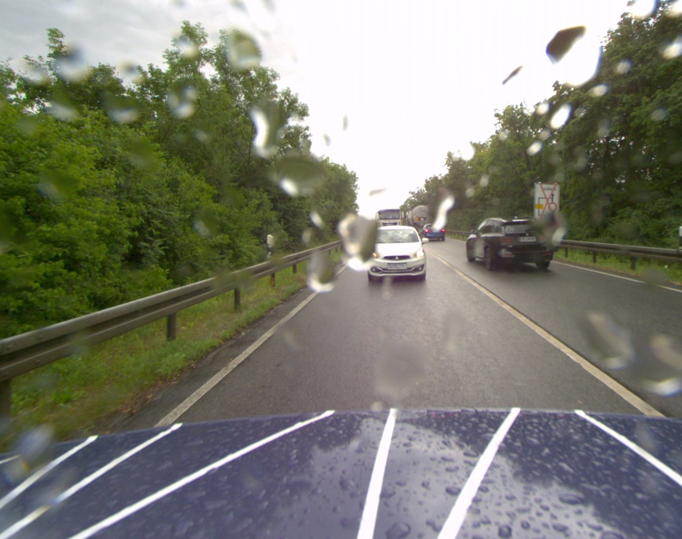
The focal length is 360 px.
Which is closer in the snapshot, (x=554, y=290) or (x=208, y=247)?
(x=554, y=290)

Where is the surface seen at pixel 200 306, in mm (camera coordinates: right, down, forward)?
(-1932, 488, 5595)

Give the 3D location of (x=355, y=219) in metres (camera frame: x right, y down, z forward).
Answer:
(3.29, -9.70, 69.10)

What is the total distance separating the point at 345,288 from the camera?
382 inches

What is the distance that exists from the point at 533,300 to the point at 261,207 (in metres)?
12.9

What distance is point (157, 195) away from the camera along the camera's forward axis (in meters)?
10.3

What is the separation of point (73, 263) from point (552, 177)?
33660mm

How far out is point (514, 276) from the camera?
33.1 ft

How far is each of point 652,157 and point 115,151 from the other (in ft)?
62.7

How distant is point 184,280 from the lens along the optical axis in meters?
10.5

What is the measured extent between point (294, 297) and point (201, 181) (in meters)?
6.31

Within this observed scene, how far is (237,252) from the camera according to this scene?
14.0 meters

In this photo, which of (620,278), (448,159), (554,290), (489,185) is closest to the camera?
(554,290)

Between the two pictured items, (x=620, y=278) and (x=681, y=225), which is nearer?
(x=620, y=278)

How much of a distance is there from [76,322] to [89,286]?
132cm

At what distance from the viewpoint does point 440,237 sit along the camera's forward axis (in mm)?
28844

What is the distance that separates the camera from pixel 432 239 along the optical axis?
29.8 metres

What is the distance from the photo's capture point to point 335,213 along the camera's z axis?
1498 inches

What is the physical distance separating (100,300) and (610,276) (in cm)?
1179

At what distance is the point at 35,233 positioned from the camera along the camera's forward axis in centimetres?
603

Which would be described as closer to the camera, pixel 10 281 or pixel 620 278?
pixel 10 281

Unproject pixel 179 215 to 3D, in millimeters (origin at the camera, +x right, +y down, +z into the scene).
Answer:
(-4526, -1621, 11130)

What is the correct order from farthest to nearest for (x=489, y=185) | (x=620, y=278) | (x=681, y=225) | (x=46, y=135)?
(x=489, y=185) → (x=681, y=225) → (x=620, y=278) → (x=46, y=135)
